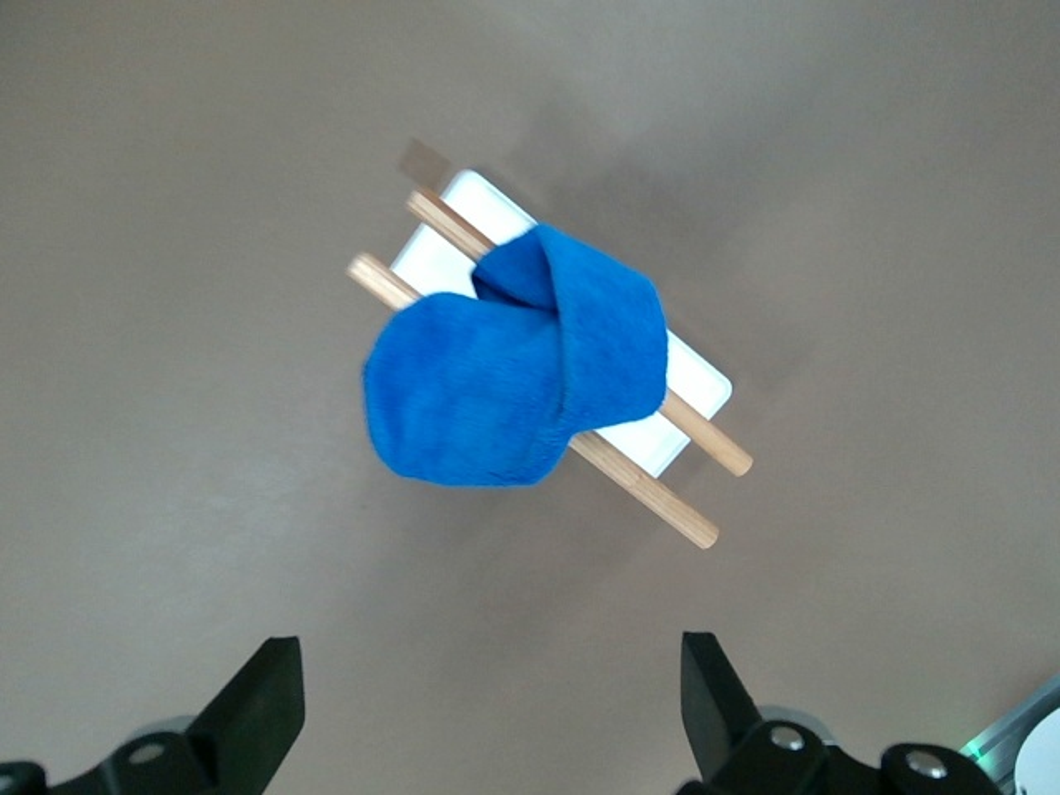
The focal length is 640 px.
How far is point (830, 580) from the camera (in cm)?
50.4
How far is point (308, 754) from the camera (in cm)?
55.3
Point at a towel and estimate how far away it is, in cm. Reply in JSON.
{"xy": [481, 388], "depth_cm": 29.3}
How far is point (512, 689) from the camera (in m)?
0.53
